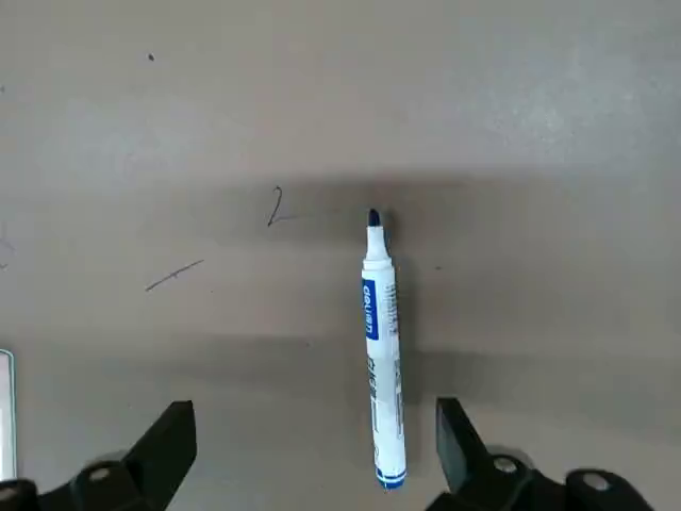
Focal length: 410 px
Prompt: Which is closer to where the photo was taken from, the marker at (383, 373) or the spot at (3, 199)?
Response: the marker at (383, 373)

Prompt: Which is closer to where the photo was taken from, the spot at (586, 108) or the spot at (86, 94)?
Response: the spot at (586, 108)

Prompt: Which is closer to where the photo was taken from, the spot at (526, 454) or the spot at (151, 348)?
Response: the spot at (526, 454)

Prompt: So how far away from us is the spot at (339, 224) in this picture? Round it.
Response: approximately 19 centimeters

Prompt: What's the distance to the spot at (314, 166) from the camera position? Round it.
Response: approximately 19 centimeters

